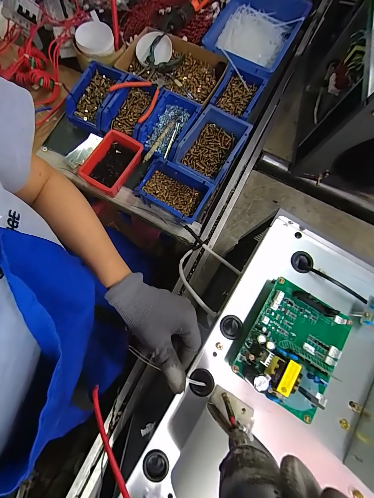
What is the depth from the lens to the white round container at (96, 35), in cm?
61.1
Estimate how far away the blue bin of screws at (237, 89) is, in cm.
61.5
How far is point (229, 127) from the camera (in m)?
0.551
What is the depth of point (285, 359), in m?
0.254
